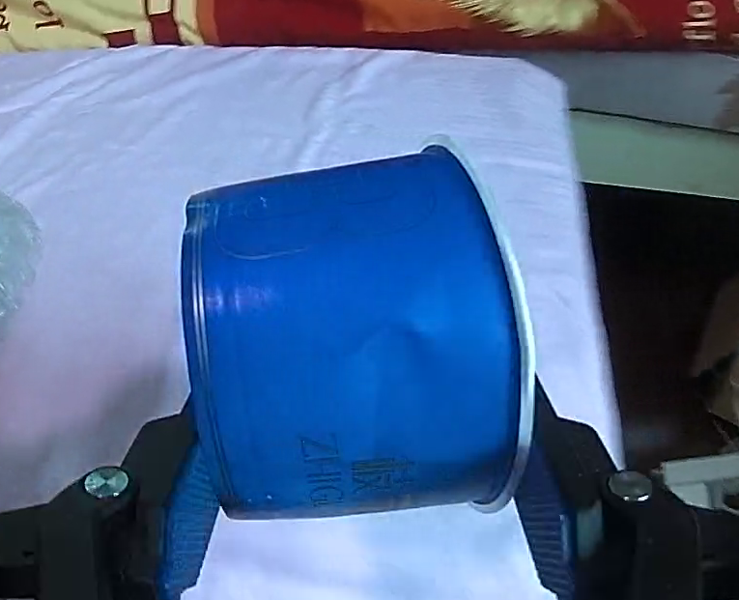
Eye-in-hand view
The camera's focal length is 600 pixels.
**closer to camera: the surface at <510, 223> or the dented blue cup located at <350, 343>? Reply in plain English.**
The dented blue cup located at <350, 343> is nearer the lens.

**which one closer to camera, the surface at <507, 126> or the surface at <156, 10>? Reply in plain English.**
The surface at <507, 126> is nearer.

**Report the point-to-point distance between the surface at <64, 32> and the dented blue cup located at <350, 343>. (Unit: inches) Reply in plain English.**
~26.8 inches

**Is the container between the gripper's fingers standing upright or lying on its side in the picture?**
It appears to be lying on its side.

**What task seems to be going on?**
Gripping or picking up a container

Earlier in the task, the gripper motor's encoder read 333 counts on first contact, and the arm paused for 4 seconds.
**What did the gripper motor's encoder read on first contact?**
It read 333 counts.

**Estimate the camera's range to the surface at <64, 32>. (Unit: inches) Reply in plain English.**
Estimated at 22.8 inches.

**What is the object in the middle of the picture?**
It is a blue cup-shaped container with a pale rim.

